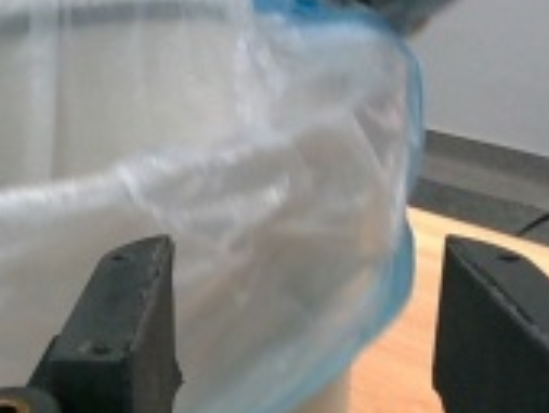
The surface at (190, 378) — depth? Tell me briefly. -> About 16.7cm.
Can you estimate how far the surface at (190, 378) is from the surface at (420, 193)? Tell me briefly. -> 177.1cm or so.
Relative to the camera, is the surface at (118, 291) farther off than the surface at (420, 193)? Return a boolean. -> False
